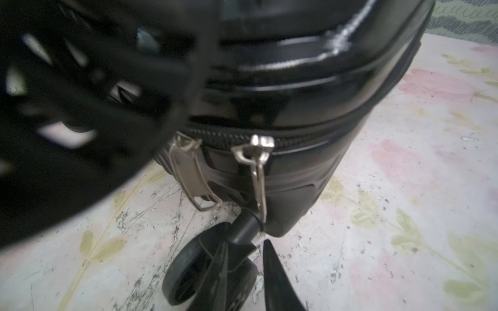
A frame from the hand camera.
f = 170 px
How much up or down, in end-effector terms, separates the jaws' aim from the wheel at (241, 281)? 26 millimetres down.
distance left right from fingers to the wheel at (241, 281)? 3 millimetres to the left.
